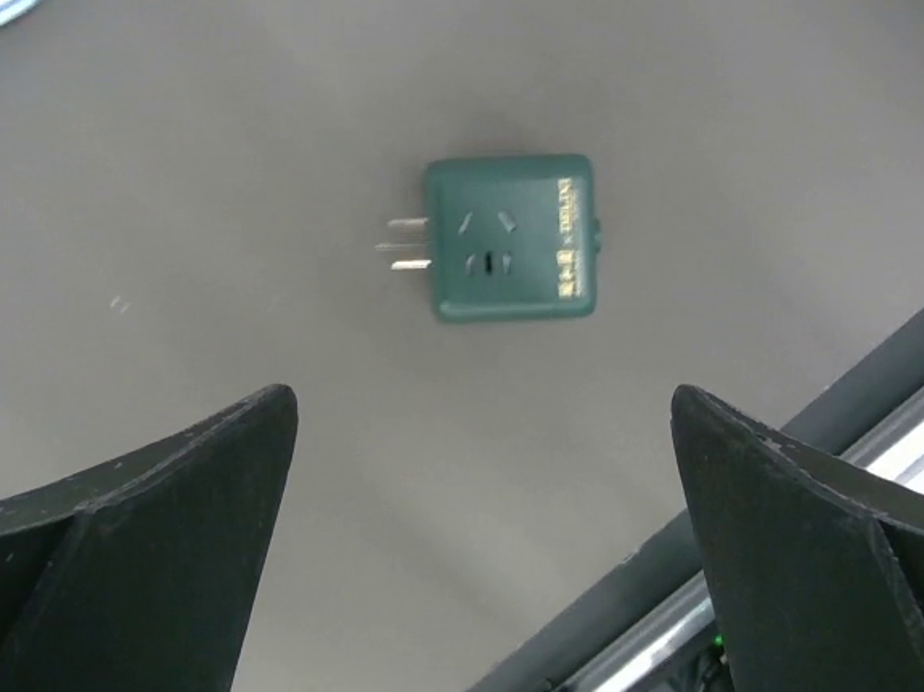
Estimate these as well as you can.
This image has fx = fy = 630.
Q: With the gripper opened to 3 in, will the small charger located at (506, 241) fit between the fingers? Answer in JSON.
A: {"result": true}
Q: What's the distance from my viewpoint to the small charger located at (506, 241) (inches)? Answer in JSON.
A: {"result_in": 8.3}
